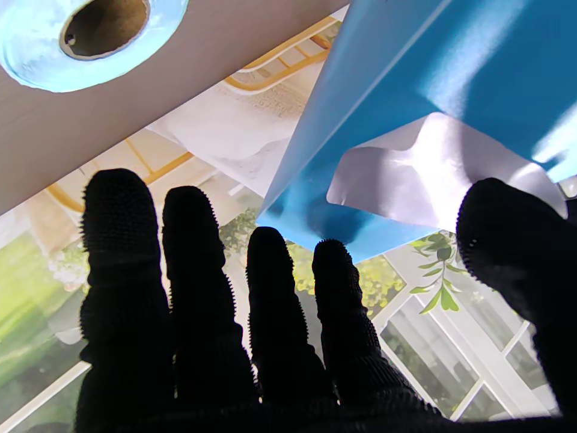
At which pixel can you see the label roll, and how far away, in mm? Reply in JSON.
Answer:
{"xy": [68, 35], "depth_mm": 137}

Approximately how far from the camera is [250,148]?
488mm

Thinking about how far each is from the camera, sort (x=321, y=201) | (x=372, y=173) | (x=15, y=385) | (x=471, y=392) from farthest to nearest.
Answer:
1. (x=471, y=392)
2. (x=15, y=385)
3. (x=321, y=201)
4. (x=372, y=173)

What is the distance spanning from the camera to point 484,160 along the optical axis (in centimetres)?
9.3

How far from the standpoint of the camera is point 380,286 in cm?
49.3

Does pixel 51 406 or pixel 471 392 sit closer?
pixel 51 406

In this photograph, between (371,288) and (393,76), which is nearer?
(393,76)

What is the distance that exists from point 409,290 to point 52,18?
50.4 cm

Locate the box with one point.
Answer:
(429,59)

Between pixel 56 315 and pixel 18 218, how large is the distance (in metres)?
0.136

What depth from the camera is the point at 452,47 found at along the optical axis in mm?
71

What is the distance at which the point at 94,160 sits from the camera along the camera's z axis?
0.441 meters

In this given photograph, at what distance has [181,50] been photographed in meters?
0.341

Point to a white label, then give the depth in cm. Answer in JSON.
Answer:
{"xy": [416, 174], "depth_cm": 9.8}

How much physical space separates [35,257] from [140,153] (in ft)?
0.619

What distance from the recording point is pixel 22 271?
1.336 ft

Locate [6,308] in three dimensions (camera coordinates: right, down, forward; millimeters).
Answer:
(-354, 116, 400)

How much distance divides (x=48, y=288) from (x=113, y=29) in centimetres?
38.8

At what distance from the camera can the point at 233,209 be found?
46.4cm

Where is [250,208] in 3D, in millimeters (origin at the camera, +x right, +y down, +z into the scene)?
(-53, -11, 469)
